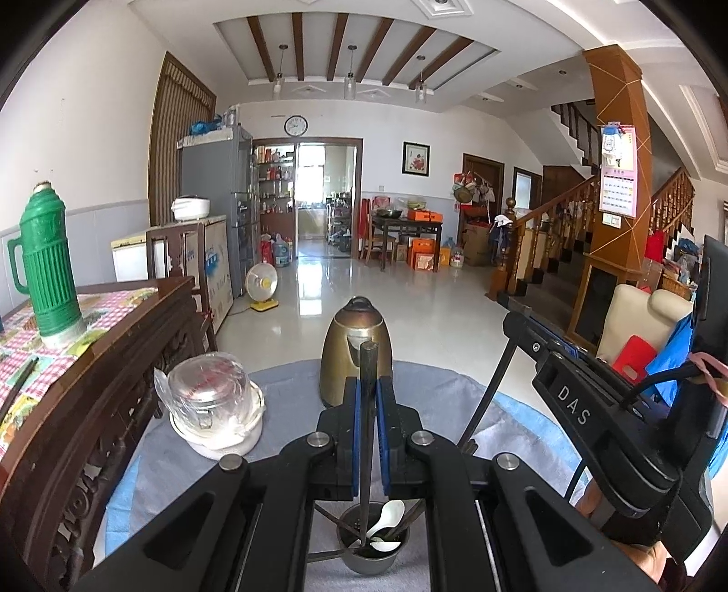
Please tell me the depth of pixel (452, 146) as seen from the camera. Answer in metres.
4.120
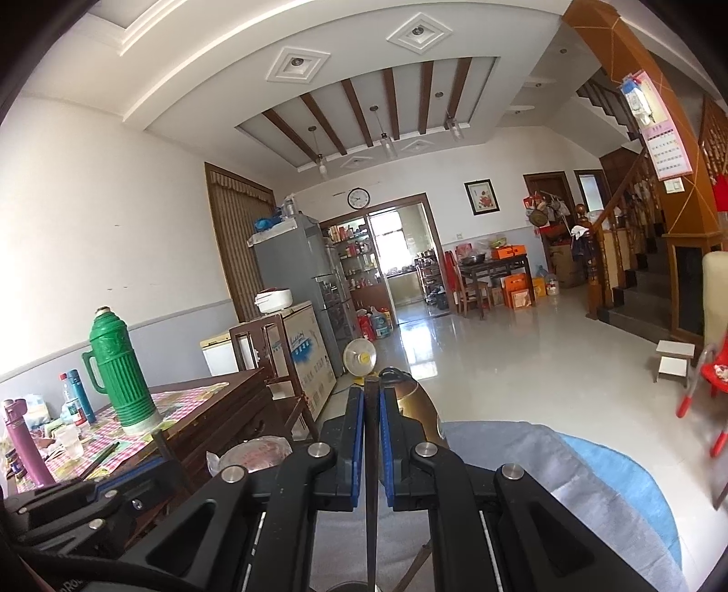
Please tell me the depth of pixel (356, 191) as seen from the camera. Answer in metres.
4.317
